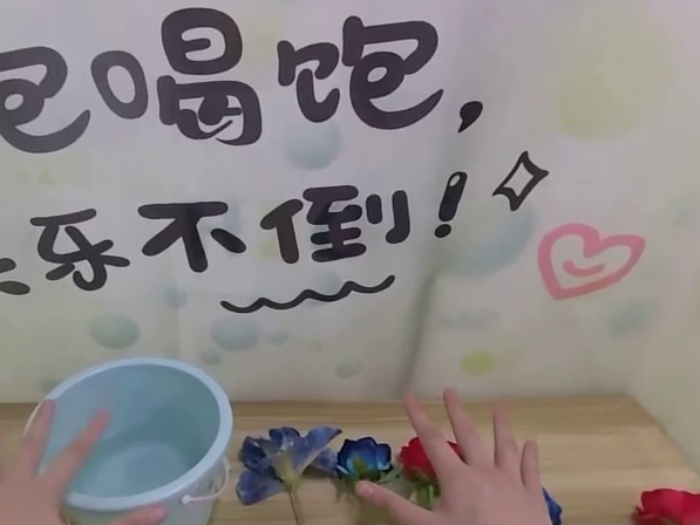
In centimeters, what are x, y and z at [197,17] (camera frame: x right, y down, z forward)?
(-12.9, -22.9, 45.4)

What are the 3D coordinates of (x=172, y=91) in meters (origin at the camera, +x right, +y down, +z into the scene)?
(-0.161, -0.171, 0.486)

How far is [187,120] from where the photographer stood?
50.2 cm

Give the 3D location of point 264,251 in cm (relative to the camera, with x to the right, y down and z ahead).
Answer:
(-9.5, -1.4, 60.4)

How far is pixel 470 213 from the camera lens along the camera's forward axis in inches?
24.83

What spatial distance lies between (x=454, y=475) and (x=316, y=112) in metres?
0.360

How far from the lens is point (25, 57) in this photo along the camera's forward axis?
43.8cm

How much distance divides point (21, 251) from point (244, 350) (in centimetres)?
29.7

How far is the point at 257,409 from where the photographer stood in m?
0.772

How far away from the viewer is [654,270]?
0.724 m

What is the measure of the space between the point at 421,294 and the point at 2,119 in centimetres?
49.3

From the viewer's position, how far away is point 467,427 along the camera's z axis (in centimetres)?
52.3

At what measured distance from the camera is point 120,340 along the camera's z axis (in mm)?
660

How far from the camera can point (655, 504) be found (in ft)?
2.151

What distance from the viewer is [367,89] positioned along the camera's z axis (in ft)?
1.658

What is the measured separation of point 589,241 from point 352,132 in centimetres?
34.2

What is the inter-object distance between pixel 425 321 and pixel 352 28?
1.334 ft
